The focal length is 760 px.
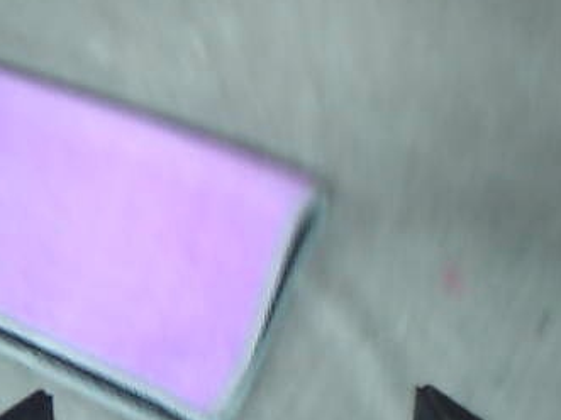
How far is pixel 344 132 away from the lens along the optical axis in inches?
13.23

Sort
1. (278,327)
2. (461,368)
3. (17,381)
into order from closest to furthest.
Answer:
(461,368)
(278,327)
(17,381)

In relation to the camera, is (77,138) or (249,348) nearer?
(249,348)

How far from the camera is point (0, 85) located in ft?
1.213

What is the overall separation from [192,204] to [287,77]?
7.2cm

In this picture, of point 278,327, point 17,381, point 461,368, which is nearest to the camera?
point 461,368

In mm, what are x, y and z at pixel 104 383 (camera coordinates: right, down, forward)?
(-80, 79, 340)

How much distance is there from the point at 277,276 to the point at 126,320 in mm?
71

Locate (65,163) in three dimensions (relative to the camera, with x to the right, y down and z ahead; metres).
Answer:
(-0.101, -0.022, 0.355)

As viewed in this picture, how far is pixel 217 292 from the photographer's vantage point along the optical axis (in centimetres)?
32.7

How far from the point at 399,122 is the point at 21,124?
0.583 ft

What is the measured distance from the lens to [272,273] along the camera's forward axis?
12.73 inches

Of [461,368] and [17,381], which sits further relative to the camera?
[17,381]

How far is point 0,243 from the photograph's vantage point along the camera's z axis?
35.4cm

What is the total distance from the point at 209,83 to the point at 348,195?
85 mm

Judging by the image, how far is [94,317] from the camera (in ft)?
1.111

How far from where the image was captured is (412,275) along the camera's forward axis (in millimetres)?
317

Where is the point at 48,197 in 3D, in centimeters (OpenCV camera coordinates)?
(-10.9, -0.6, 35.4)

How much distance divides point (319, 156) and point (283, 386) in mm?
100

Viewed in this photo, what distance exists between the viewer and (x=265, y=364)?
1.067 feet

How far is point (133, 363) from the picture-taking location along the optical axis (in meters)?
0.331

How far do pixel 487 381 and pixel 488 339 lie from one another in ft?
0.053

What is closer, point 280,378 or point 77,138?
point 280,378
